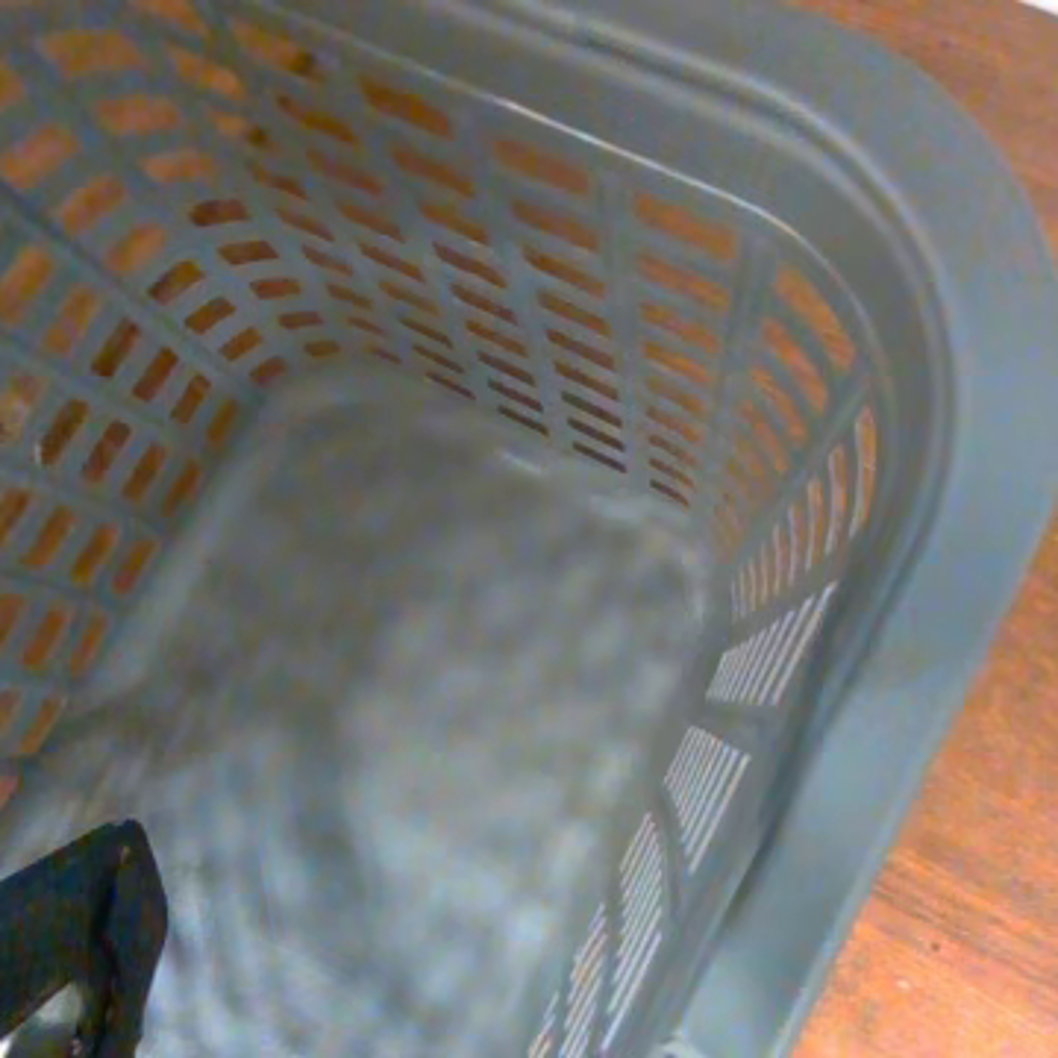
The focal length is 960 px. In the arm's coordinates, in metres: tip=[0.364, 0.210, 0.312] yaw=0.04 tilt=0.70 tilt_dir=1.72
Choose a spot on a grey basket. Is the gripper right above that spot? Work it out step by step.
Grey basket: pixel (63, 186)
Where the gripper would land: (700, 790)
Offset right in the image ≈ -0.182 m
Offset up in the image ≈ 0.173 m
Image right, in the arm's axes = (cos(yaw), sin(yaw)) = (cos(0.04), sin(0.04)) = (0.999, 0.040)
Image up, in the arm's axes = (-sin(yaw), cos(yaw)) = (-0.040, 0.999)
Move = offset right · image right + offset up · image up = -0.182 · (0.999, 0.040) + 0.173 · (-0.040, 0.999) = (-0.189, 0.166) m
Goal = tip + move = (0.364, 0.210) + (-0.189, 0.166) = (0.175, 0.376) m
Length of the move = √((-0.189)² + 0.166²) = 0.252 m
Lined up (within 0.02 m)? 0.252 ≥ 0.02, so no
